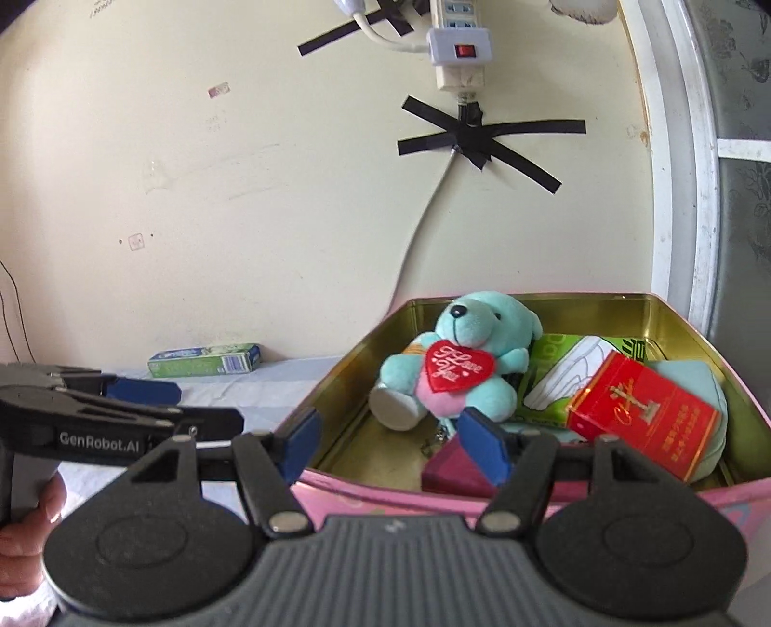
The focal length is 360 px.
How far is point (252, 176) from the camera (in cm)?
39.9
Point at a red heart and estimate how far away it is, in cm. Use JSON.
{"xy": [453, 369], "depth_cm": 22.5}
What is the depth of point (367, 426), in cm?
29.8
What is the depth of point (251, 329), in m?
0.483
